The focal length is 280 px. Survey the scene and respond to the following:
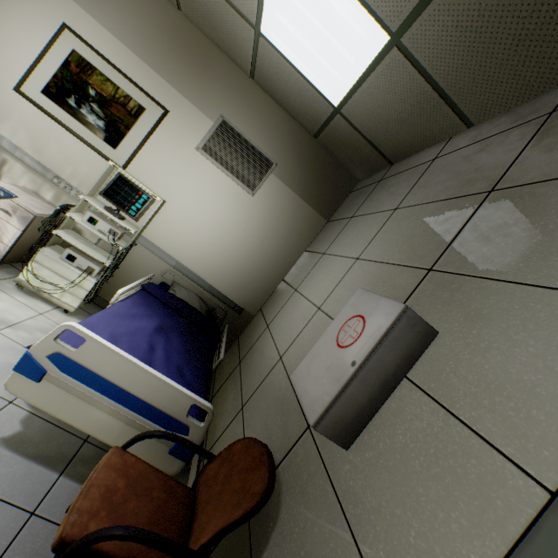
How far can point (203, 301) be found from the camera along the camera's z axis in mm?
3404

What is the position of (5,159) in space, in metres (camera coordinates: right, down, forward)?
(-2.99, -1.31, 3.05)

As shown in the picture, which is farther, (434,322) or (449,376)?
(434,322)

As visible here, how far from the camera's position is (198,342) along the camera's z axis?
8.82ft

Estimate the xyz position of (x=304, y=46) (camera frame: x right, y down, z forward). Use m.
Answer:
(0.22, -1.96, 2.35)

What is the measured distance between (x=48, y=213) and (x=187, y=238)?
1.37 m

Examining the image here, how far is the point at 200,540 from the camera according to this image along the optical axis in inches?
44.2

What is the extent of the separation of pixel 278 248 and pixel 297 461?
270cm

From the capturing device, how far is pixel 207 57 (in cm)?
324

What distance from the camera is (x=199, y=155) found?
3.37m

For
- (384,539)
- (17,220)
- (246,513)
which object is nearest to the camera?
(384,539)

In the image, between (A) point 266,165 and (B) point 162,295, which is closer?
(B) point 162,295

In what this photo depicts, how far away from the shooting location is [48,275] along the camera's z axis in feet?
8.90

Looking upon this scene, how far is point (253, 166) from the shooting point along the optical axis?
137 inches

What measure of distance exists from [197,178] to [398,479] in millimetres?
3423

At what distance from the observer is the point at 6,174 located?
3.07m

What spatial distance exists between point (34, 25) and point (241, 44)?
2.20m

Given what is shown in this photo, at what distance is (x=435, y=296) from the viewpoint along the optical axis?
123 cm

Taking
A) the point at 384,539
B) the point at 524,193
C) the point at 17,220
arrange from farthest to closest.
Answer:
the point at 17,220 → the point at 524,193 → the point at 384,539

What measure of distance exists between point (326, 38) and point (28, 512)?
3442 mm

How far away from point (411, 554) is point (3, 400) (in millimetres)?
2248

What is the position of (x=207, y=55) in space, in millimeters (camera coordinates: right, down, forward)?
(-824, -2594, 3236)

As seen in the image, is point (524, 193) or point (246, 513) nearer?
point (246, 513)
